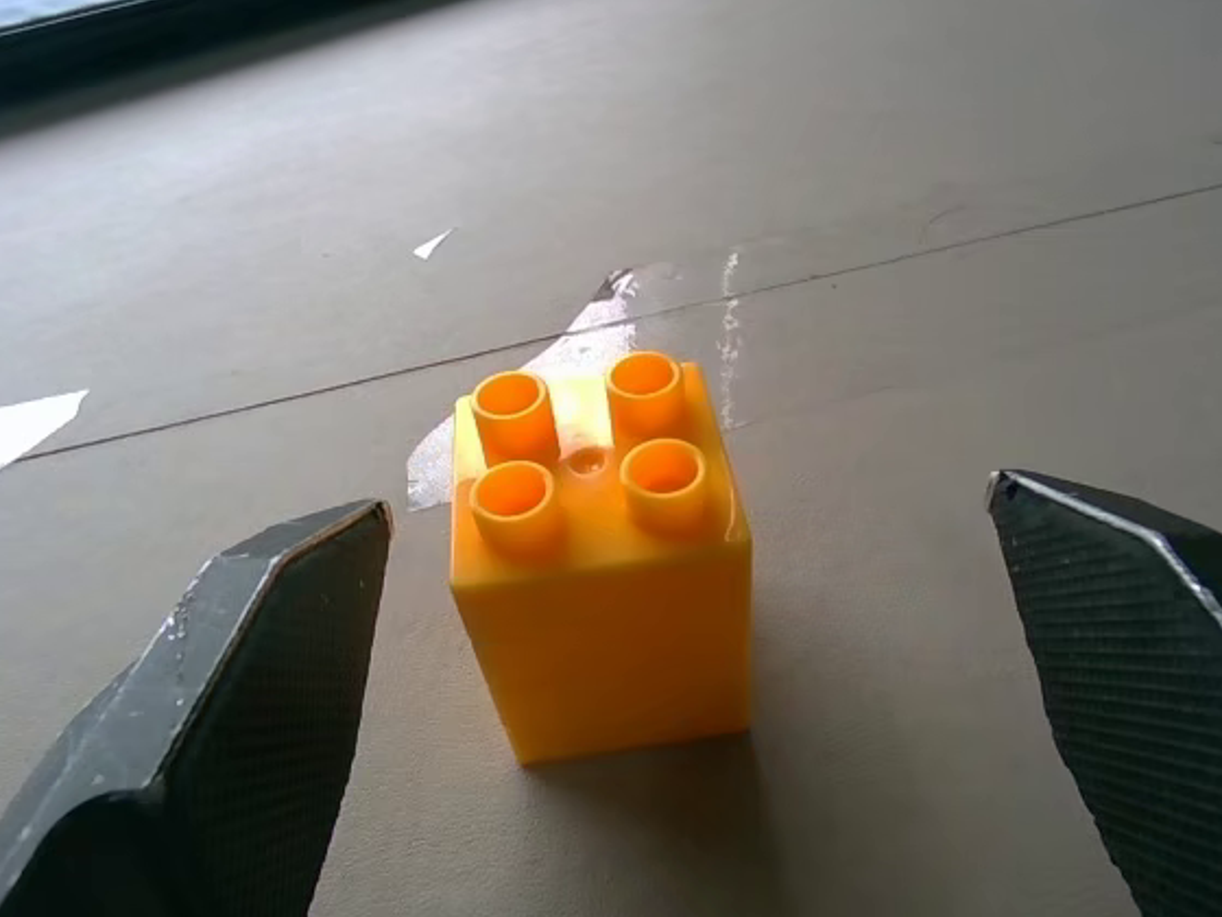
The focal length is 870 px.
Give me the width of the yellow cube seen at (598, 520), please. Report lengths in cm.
about 3.2 cm

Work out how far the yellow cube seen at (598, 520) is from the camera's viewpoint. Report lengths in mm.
about 94 mm

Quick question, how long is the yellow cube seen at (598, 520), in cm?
about 4.9 cm

